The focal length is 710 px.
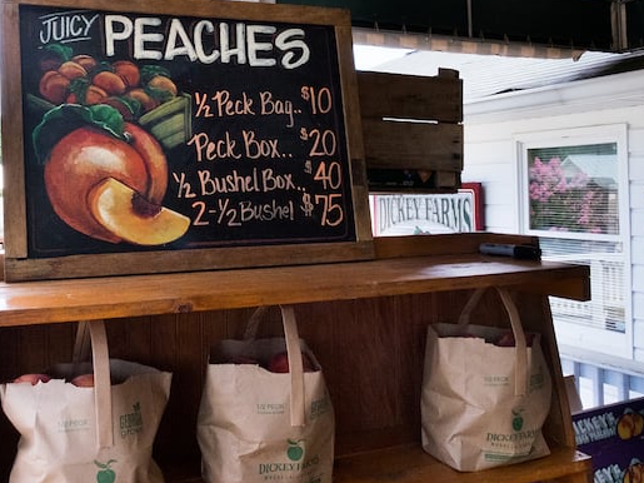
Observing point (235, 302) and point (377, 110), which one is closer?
point (235, 302)

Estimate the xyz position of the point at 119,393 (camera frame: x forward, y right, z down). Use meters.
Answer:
(0.99, -0.28, 0.21)

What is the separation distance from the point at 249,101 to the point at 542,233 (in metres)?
3.48

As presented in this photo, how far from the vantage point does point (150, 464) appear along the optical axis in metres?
1.04

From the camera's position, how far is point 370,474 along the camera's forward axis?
123 cm

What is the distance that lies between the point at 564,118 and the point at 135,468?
3.73 metres

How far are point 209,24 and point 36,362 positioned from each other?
2.08 feet

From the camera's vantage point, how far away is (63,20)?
1132 millimetres

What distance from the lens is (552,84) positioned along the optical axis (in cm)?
391

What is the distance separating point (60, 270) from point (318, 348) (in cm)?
51

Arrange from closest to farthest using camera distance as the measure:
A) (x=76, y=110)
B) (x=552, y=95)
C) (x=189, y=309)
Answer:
(x=189, y=309) → (x=76, y=110) → (x=552, y=95)

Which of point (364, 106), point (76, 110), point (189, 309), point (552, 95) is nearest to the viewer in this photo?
point (189, 309)

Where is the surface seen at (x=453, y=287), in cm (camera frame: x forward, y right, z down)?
(111, 21, 7)

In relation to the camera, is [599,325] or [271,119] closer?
[271,119]

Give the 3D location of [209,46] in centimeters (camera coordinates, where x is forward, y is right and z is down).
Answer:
(122, -19, -33)

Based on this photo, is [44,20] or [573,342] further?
[573,342]

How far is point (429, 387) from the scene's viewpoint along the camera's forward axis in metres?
1.31

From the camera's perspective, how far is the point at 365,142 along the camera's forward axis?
1.45 metres

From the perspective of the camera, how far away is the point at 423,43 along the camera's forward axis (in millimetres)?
2786

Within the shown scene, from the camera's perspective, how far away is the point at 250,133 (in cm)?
123

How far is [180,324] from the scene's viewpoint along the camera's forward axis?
1.24 metres

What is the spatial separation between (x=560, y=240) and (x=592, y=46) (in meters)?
1.37

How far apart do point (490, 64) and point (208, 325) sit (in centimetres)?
426
